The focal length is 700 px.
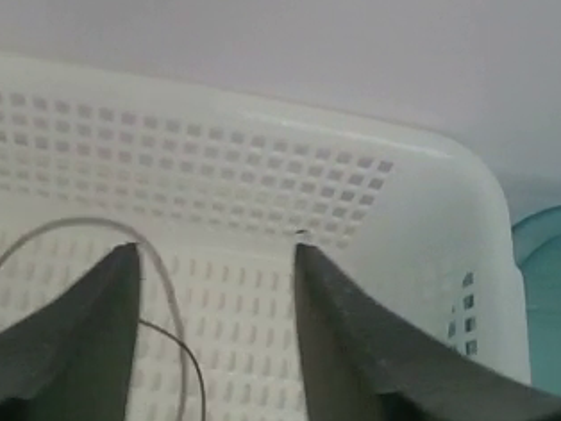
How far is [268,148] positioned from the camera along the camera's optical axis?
33.9 centimetres

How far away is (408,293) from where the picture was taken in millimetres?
361

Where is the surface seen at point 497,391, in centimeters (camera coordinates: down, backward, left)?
(1.9, -7.6, -2.3)

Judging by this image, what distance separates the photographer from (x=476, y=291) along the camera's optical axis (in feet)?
1.061

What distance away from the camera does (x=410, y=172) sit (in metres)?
0.344

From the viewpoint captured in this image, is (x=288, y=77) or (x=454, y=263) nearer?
(x=288, y=77)

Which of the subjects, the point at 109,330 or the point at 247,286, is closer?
the point at 109,330

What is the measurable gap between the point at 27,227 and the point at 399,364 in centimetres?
33.2

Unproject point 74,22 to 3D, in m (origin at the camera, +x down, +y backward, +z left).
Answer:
(-0.080, -0.288, 0.088)

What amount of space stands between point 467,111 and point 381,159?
0.045 m

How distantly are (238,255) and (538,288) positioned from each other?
0.173 m

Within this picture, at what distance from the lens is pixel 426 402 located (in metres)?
0.071

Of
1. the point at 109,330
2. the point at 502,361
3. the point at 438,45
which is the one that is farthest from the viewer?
the point at 502,361

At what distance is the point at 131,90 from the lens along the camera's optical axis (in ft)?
1.041

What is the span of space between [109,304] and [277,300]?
0.290 m

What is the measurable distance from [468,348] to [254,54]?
16.1 centimetres

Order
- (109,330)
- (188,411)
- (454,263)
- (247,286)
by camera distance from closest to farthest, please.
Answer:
1. (109,330)
2. (454,263)
3. (188,411)
4. (247,286)

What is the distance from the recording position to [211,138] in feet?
1.098

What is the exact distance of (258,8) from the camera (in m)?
0.269

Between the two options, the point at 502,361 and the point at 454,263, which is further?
the point at 454,263

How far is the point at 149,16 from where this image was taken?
0.281 meters

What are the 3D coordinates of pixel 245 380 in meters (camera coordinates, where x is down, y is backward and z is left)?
(0.090, -0.375, 0.019)

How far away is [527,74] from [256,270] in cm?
18.2
